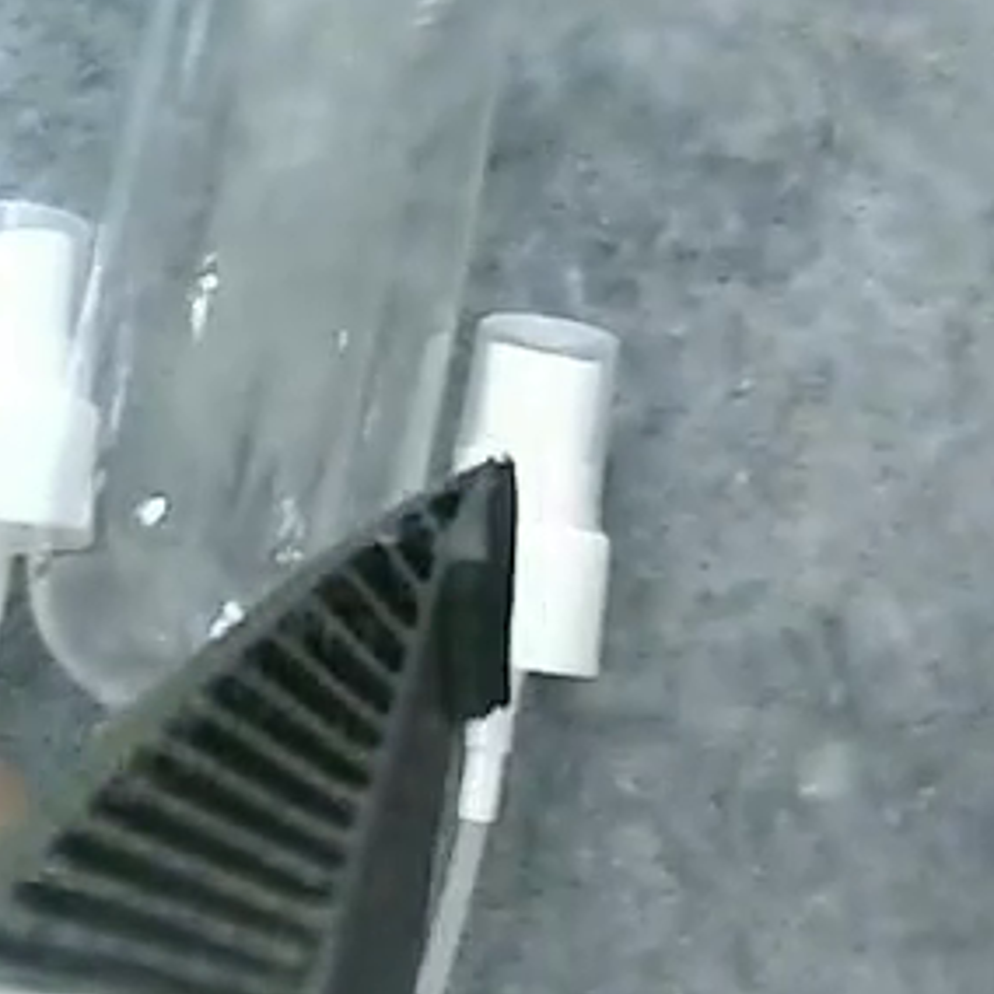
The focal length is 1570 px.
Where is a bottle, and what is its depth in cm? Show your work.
Pixel: (285, 232)
Edges: (93, 261), (451, 325)
Apparent span = √((451 - 93)² + (325 - 261)²) = 364 px
True span ≈ 5.0 cm
Depth = focal length · true span / apparent span = 1570 · 5.0 / 364 = 21.6 cm
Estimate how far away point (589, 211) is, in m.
0.214
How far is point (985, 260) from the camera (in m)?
0.209
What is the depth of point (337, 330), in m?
0.211
